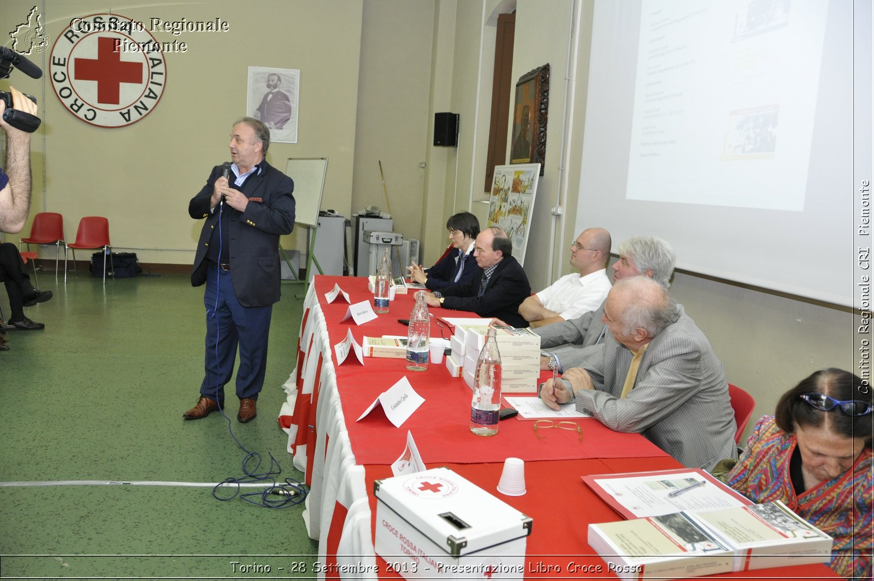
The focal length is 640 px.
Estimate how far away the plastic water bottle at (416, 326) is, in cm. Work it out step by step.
Opposite edges: (422, 290), (416, 371)
Real size: about 29.0 cm
Apparent size = sqrt((422 - 416)^2 + (371 - 290)^2) = 81 px
Distance = focal length * real size / apparent size = 640 * 29.0 / 81 = 229.1 cm
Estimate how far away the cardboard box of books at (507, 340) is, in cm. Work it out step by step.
Opposite edges: (465, 338), (540, 339)
Real size: about 24.0 cm
Apparent size = sqrt((540 - 465)^2 + (339 - 338)^2) = 75 px
Distance = focal length * real size / apparent size = 640 * 24.0 / 75 = 204.8 cm
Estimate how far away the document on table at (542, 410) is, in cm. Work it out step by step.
Opposite edges: (504, 398), (588, 416)
Real size: about 26.2 cm
Apparent size = sqrt((588 - 504)^2 + (416 - 398)^2) = 86 px
Distance = focal length * real size / apparent size = 640 * 26.2 / 86 = 195.0 cm
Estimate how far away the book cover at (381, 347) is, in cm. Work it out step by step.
Opposite edges: (361, 345), (406, 348)
Real size: about 16.7 cm
Apparent size = sqrt((406 - 361)^2 + (348 - 345)^2) = 45 px
Distance = focal length * real size / apparent size = 640 * 16.7 / 45 = 237.5 cm
